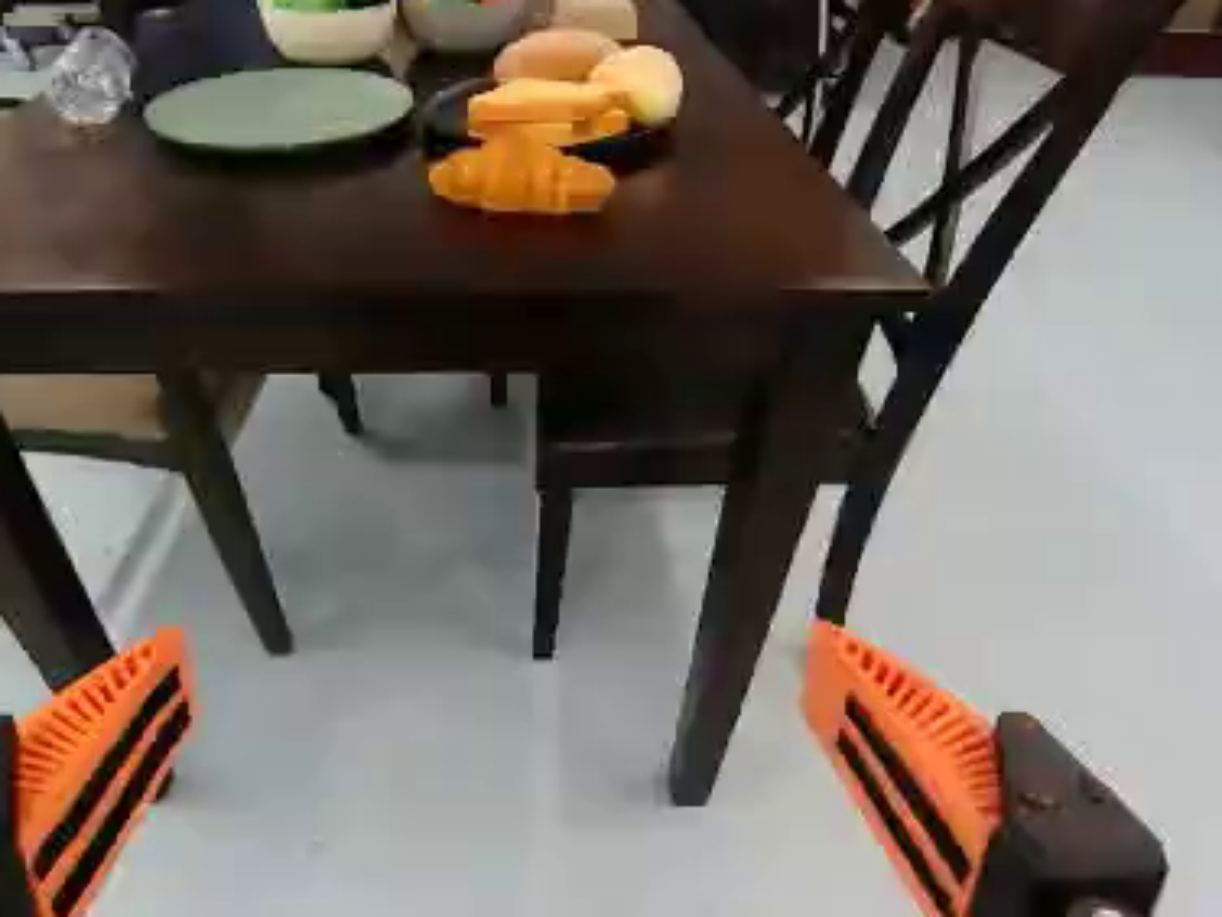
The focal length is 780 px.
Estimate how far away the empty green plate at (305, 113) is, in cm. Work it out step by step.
Actual span: about 24.7 cm
Edge pixels: (144, 113), (411, 113)
Span in pixels = 411 - 144 = 267 px
Distance from the camera = focal length * actual span / span in pixels = 780 * 24.7 / 267 = 72.2 cm
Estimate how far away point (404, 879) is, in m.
0.88
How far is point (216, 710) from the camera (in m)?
1.03
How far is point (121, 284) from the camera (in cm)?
49.7
